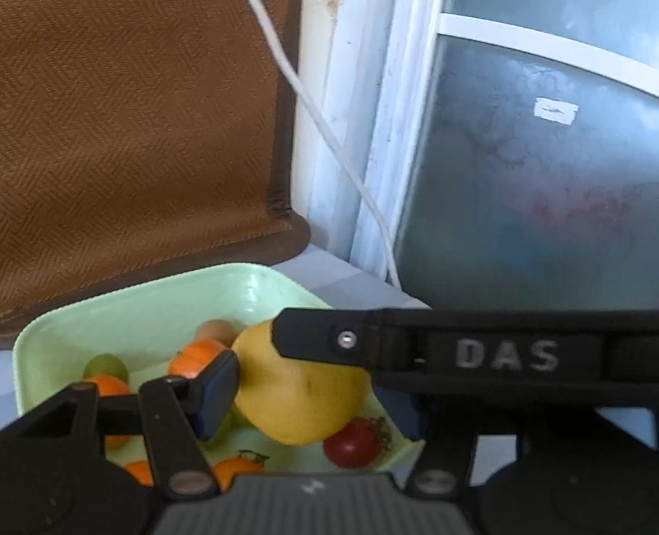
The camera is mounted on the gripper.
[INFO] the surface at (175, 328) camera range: 249 millimeters.
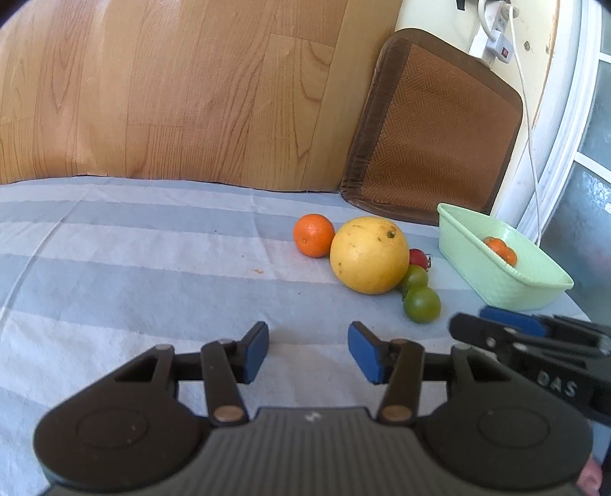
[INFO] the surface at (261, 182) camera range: 391 millimeters.
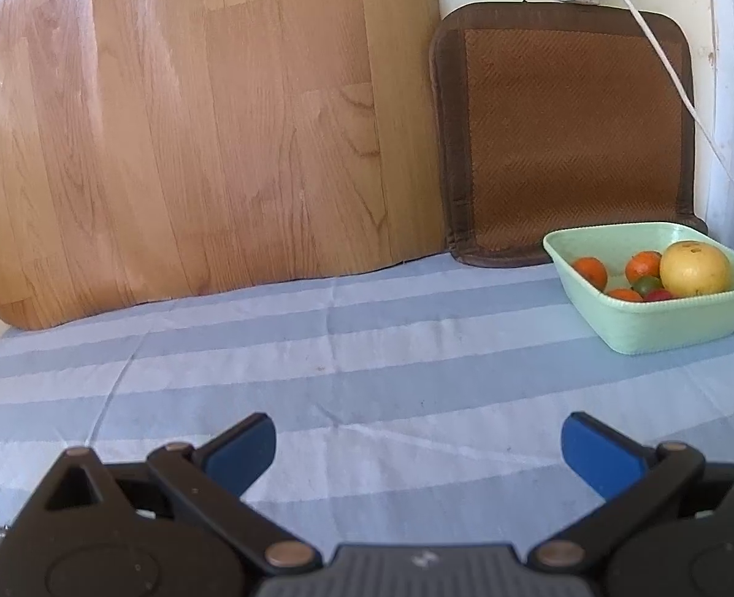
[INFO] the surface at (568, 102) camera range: 487 millimeters.
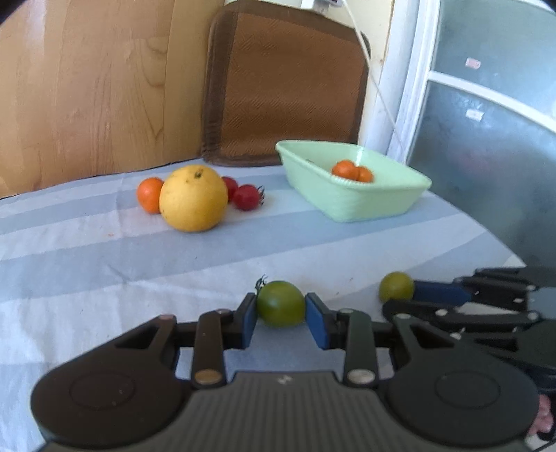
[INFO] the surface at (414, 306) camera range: 154 millimeters.
